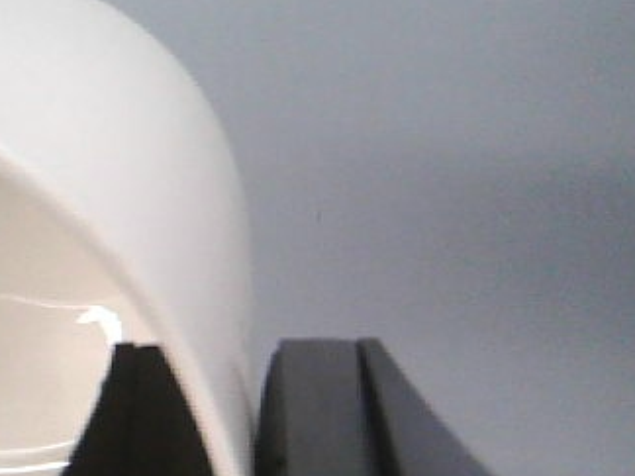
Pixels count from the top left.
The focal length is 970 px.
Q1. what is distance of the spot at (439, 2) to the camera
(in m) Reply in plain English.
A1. The spot at (439, 2) is at a depth of 1.200 meters.

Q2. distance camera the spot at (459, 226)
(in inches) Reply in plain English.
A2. The range from the camera to the spot at (459, 226) is 45.1 inches.

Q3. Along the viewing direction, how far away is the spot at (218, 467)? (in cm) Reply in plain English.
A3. The camera is separated from the spot at (218, 467) by 9.0 centimeters.

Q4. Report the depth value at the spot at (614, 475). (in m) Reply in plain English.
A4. In this image, the depth of the spot at (614, 475) is roughly 1.102 meters.

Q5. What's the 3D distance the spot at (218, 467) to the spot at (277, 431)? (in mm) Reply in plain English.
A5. The distance separating the spot at (218, 467) and the spot at (277, 431) is roughly 9 millimeters.

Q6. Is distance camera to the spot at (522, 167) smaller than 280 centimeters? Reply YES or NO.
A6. YES

